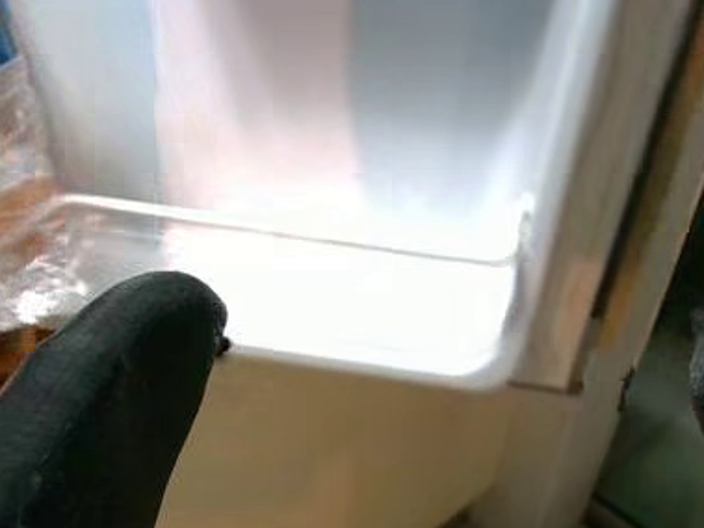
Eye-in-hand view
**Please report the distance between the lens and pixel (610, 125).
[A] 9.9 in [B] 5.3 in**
A

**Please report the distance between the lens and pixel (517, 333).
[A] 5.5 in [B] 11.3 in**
B

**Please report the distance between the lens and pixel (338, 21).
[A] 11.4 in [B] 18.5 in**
A

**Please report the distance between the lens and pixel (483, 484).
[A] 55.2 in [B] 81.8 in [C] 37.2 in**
C

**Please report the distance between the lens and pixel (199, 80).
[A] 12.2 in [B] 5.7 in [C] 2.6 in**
A

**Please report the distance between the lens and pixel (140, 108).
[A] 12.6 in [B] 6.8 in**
A

